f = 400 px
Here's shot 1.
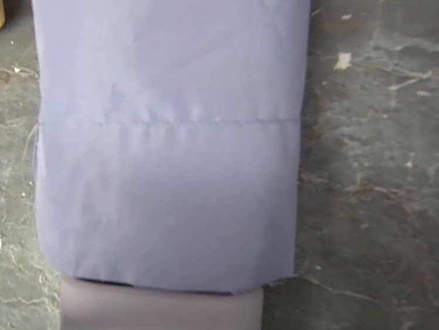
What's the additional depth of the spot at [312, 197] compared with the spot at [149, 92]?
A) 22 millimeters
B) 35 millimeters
A
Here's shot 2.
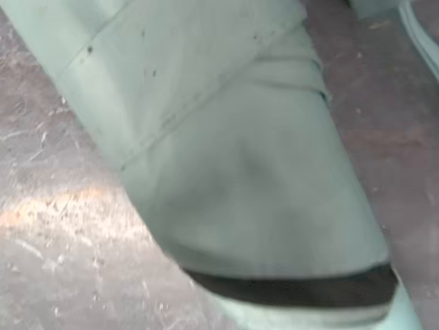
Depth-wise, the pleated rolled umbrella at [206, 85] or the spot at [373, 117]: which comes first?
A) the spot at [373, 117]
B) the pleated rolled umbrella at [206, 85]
B
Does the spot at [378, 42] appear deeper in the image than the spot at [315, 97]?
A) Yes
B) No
A
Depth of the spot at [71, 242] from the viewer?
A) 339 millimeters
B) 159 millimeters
B
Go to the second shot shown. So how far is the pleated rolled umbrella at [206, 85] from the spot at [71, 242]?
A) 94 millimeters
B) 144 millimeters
A
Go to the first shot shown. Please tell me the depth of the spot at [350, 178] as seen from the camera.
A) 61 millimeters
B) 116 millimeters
B
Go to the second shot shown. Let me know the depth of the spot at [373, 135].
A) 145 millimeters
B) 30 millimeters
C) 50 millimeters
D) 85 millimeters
A
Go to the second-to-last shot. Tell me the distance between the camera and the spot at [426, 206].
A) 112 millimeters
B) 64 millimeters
A
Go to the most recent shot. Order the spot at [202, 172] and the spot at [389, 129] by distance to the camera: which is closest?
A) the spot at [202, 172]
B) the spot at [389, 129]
A
